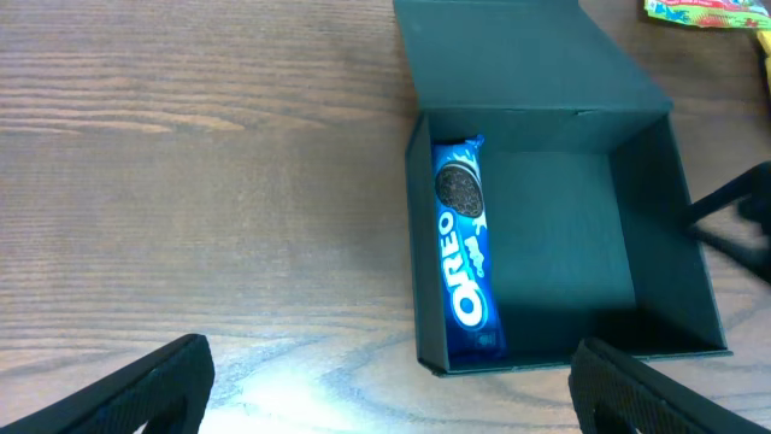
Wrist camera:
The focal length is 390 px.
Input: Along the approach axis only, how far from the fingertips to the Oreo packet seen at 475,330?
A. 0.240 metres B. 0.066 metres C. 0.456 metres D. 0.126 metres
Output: D.
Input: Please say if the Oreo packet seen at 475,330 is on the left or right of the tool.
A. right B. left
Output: A.
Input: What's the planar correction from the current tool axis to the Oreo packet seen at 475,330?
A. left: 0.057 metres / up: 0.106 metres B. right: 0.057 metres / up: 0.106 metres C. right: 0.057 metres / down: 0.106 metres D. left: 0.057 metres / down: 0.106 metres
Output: C.
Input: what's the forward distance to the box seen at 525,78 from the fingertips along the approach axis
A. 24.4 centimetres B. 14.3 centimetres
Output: A.
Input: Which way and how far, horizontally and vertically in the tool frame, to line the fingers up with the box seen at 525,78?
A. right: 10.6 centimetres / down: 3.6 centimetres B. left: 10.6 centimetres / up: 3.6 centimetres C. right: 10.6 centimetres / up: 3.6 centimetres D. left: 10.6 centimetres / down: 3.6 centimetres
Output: C.
